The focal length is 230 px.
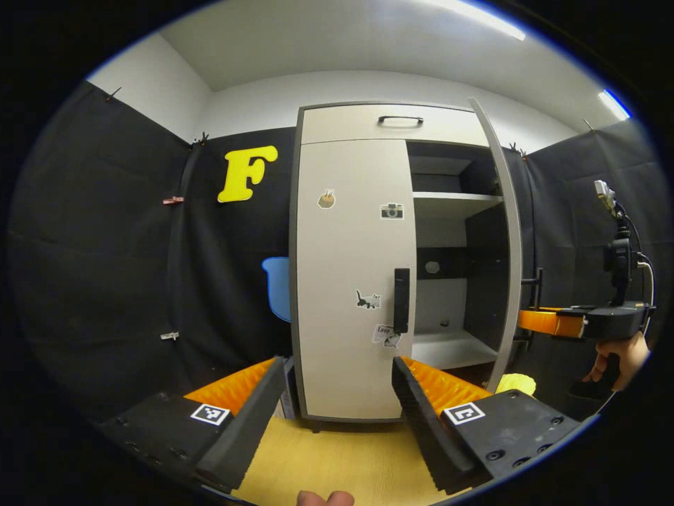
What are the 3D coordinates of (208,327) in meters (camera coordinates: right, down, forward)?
(-0.607, 0.395, 0.886)

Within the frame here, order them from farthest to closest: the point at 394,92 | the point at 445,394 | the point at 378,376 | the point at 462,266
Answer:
the point at 394,92 > the point at 462,266 > the point at 378,376 > the point at 445,394

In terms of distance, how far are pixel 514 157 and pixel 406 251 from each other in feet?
3.50

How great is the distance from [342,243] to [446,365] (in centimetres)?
43.0

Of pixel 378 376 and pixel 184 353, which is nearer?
pixel 378 376

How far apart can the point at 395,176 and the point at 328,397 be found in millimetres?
628

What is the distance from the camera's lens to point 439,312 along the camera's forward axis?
702mm

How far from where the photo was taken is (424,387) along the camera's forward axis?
9.6cm

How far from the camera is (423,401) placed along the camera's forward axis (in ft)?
0.27

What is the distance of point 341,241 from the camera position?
46.4 centimetres

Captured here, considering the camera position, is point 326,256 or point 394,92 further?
point 394,92

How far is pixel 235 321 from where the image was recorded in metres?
0.90

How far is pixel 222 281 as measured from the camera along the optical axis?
34.97 inches

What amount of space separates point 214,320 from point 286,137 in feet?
3.39

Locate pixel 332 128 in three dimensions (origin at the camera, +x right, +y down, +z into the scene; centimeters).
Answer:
(-1.2, -35.3, 48.2)

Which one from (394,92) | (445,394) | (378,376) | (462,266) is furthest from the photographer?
(394,92)

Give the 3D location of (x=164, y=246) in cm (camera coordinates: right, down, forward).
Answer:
(-77.4, -3.7, 79.3)

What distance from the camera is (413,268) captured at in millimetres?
439

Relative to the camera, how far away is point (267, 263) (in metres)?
0.90

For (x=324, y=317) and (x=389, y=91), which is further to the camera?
(x=389, y=91)

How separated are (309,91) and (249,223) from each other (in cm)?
93.5

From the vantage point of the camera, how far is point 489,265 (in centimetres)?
52.1

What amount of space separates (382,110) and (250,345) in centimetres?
113.7
